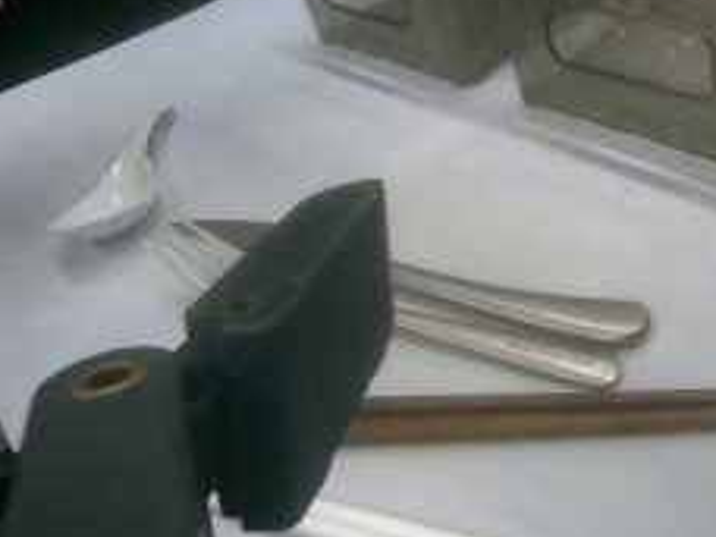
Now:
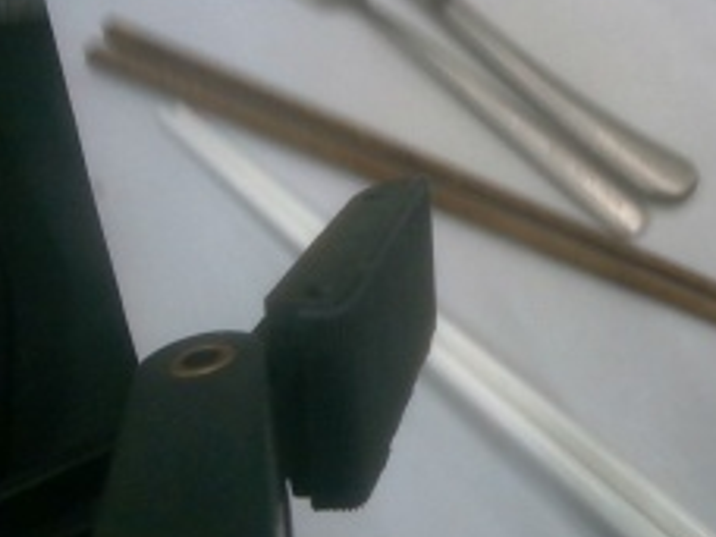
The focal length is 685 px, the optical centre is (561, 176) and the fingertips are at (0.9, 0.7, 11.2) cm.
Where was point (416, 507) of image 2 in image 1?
out of view
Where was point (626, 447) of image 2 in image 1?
out of view
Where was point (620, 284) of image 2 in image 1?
[622, 434]
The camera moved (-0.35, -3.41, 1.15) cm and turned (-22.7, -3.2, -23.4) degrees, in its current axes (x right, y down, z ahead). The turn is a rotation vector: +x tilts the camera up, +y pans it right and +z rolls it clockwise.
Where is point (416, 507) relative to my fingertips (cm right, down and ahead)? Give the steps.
In image 1: out of view, so can't triangulate
Estimated depth ≈ 17.0 cm
Right of the camera = (x − centre x) × depth ÷ focal length = (416 − 561) × 17.0 ÷ 685 = -3.6 cm
Down from the camera = (y − centre y) × depth ÷ focal length = (507 − 176) × 17.0 ÷ 685 = 8.2 cm
From the fingertips = (right, down, depth) − fingertips = (-3.6, 8.2, 17.0) − (0.9, 0.7, 11.2) = (-4.5, 7.5, 5.8) cm
Is that point where the fingertips would close? no
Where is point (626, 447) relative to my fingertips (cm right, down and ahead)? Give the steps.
In image 1: out of view, so can't triangulate
Estimated depth ≈ 18.0 cm
Right of the camera = (x − centre x) × depth ÷ focal length = (626 − 561) × 18.0 ÷ 685 = 1.7 cm
Down from the camera = (y − centre y) × depth ÷ focal length = (447 − 176) × 18.0 ÷ 685 = 7.1 cm
From the fingertips = (right, down, depth) − fingertips = (1.7, 7.1, 18.0) − (0.9, 0.7, 11.2) = (0.8, 6.4, 6.8) cm
Is that point where the fingertips would close? no
